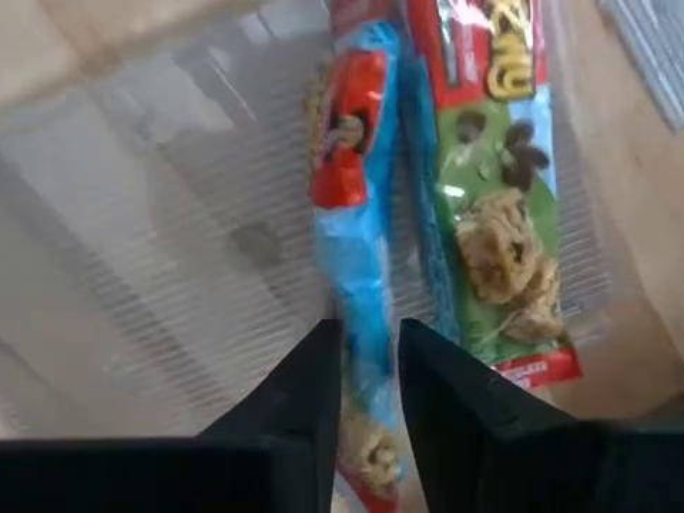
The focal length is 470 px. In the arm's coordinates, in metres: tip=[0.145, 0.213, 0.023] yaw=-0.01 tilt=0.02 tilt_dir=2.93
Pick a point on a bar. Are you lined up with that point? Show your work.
Bar: at (351, 227)
Going straight down, the gripper lands at: (366, 337)
Gap right in the image ≈ -0.005 m
Gap up in the image ≈ 0.029 m
Image right, in the arm's axes = (cos(yaw), sin(yaw)) = (cos(-0.01), sin(-0.01)) = (1.000, -0.010)
Image up, in the arm's axes = (-sin(yaw), cos(yaw)) = (0.010, 1.000)
Move = gap right × image right + gap up × image up = -0.005 × (1.000, -0.010) + 0.029 × (0.010, 1.000) = (-0.005, 0.029) m
Goal = tip + move = (0.145, 0.213) + (-0.005, 0.029) = (0.140, 0.242) m
Distance to move = √((-0.005)² + 0.029²) = 0.029 m
Lined up (within 0.02 m)? 0.029 ≥ 0.02, so no
